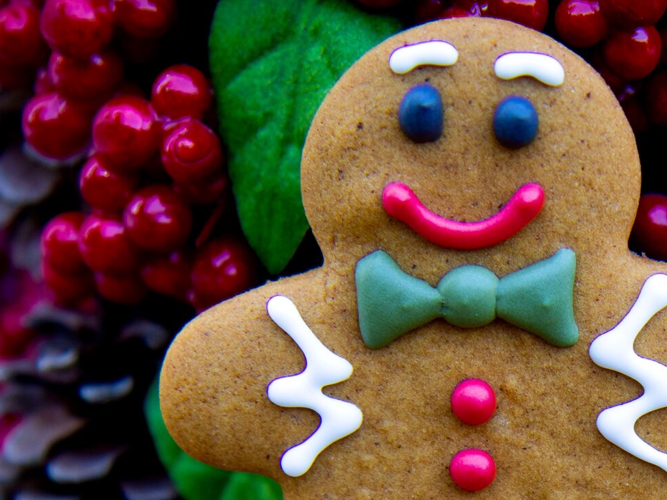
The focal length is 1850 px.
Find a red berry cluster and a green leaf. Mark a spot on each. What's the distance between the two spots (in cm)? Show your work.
Red berry cluster: at (148, 204), depth: about 27.9 cm
Green leaf: at (278, 92), depth: about 27.4 cm
Gap in the image plane: about 2.6 cm
Depth gap = 27.9 - 27.4 = 0.5 cm
Total distance = sqrt(gap in the image plane^2 + depth gap^2) = sqrt(2.6^2 + 0.5^2) = 2.6 cm
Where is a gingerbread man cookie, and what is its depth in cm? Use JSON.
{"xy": [490, 403], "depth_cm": 26.1}
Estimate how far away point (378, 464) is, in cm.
26.5
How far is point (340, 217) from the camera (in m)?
0.260
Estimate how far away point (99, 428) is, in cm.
30.6
